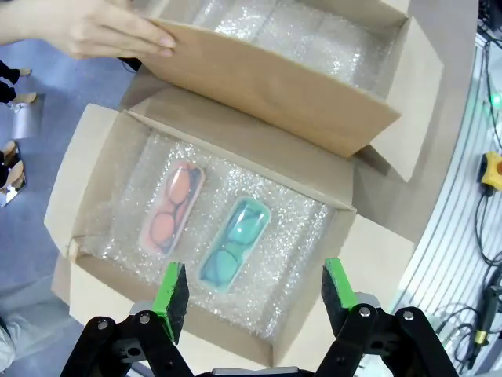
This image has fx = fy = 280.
**Question:** Could a parallel gripper set to 2.8 inches close around the pink case?
**Answer:** yes

**Question:** Compute the depth of the pink case in camera coordinates. No need to be exact.
**Answer:** ~18 inches

